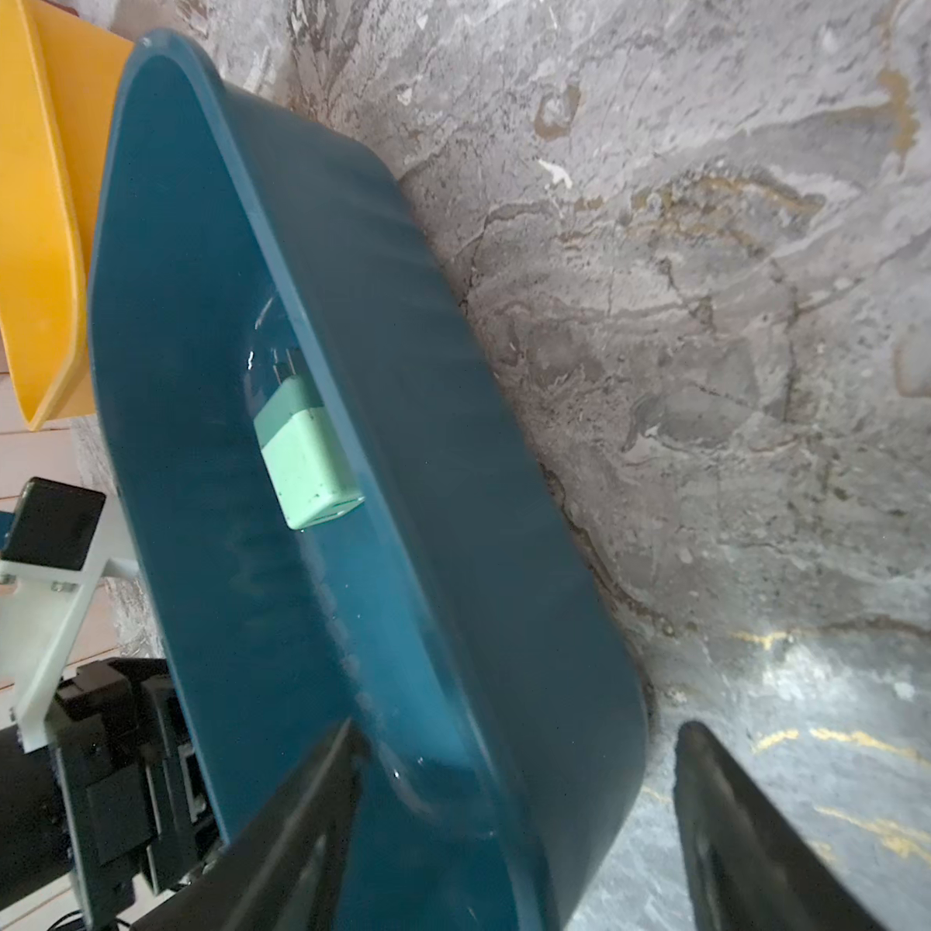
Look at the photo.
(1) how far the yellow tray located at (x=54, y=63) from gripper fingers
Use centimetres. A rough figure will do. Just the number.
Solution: 32
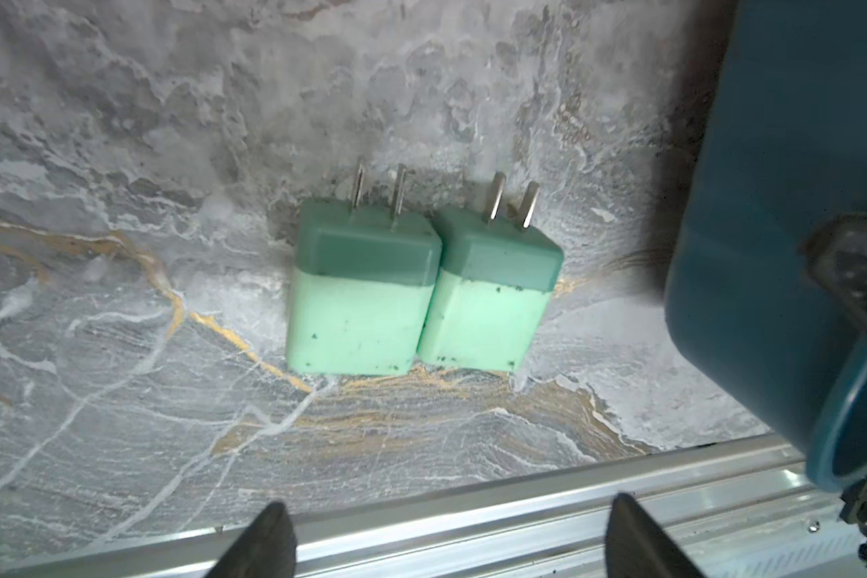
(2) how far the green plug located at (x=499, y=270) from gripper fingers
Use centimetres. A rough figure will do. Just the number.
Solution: 7
